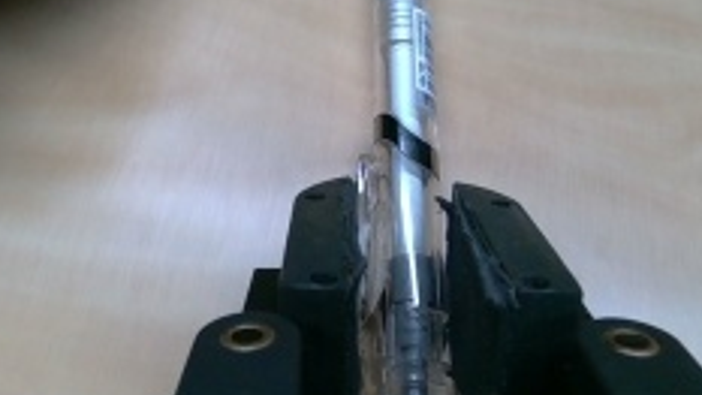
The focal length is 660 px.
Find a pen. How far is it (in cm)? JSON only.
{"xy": [405, 378], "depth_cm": 8.8}
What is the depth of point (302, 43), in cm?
13.8
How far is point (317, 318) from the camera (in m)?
0.075
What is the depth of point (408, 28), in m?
0.122
